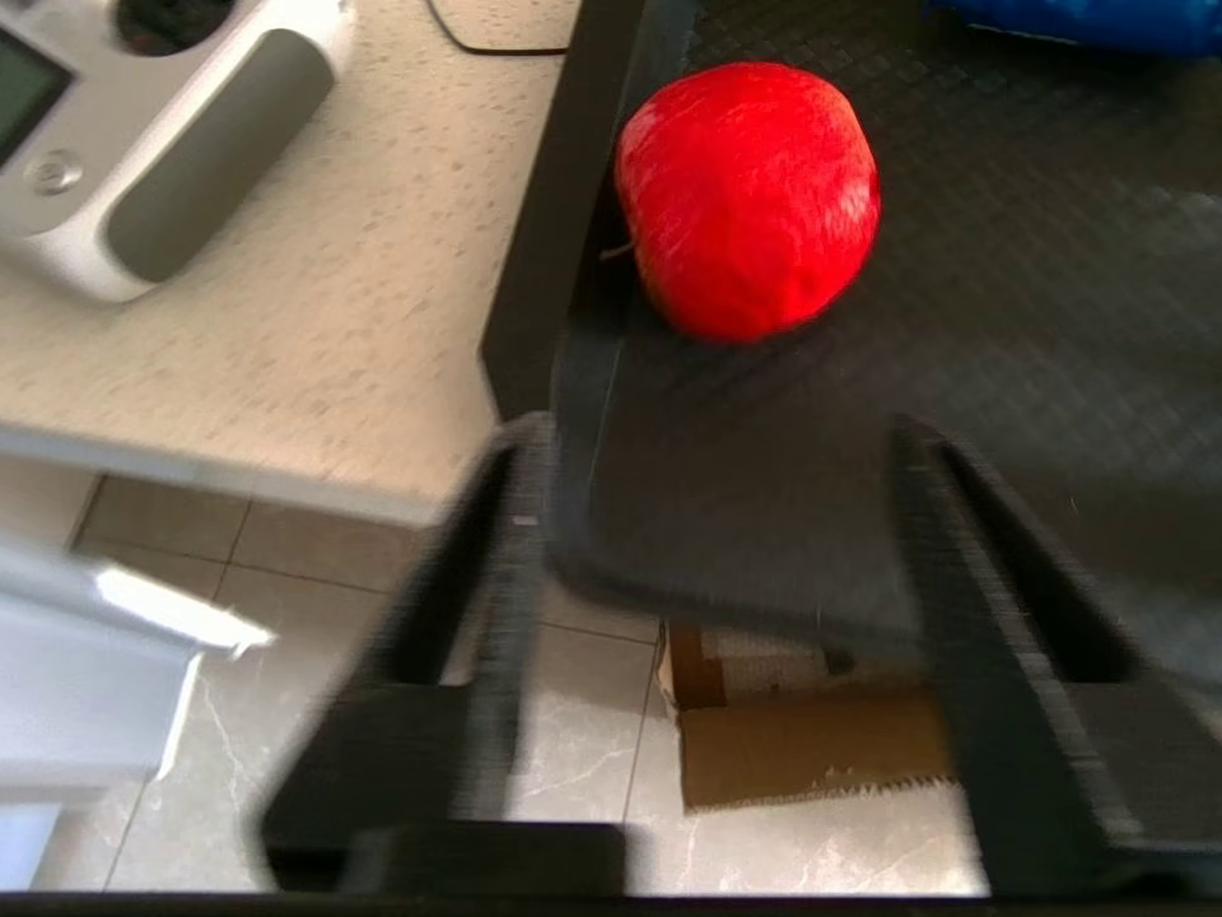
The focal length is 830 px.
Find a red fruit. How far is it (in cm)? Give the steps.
Location: (747, 196)
Opposite edges: (627, 234), (874, 164)
Size in the image = sqrt((874 - 627)^2 + (234 - 164)^2) = 257 px
Actual size ≈ 7.2 cm
Depth = focal length * actual size / size in the image = 830 * 7.2 / 257 = 23.3 cm
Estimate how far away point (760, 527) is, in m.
0.256
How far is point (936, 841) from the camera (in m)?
1.022
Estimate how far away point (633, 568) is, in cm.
25.2
